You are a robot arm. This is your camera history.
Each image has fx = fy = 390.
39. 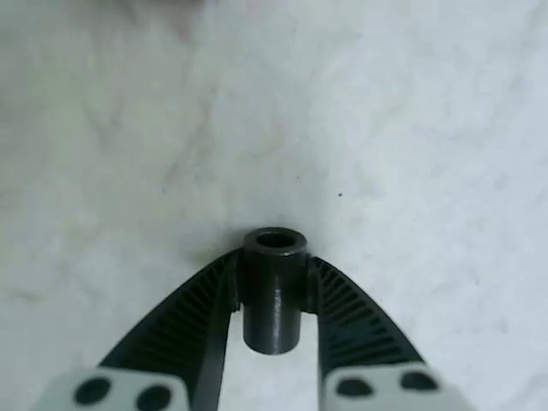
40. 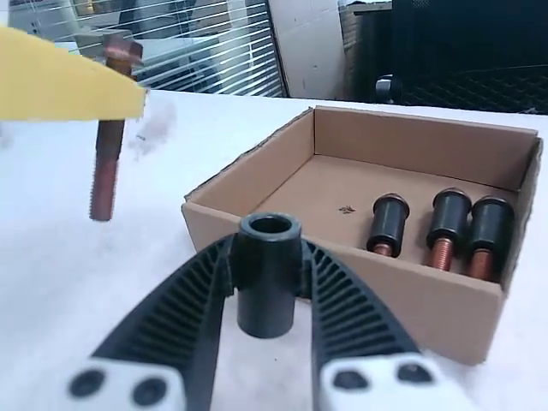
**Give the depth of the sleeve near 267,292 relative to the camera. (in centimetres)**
11.5

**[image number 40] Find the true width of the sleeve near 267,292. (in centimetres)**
2.1

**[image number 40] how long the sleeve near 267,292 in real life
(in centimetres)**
4.0

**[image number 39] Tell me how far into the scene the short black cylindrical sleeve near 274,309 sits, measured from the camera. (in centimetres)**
11.1

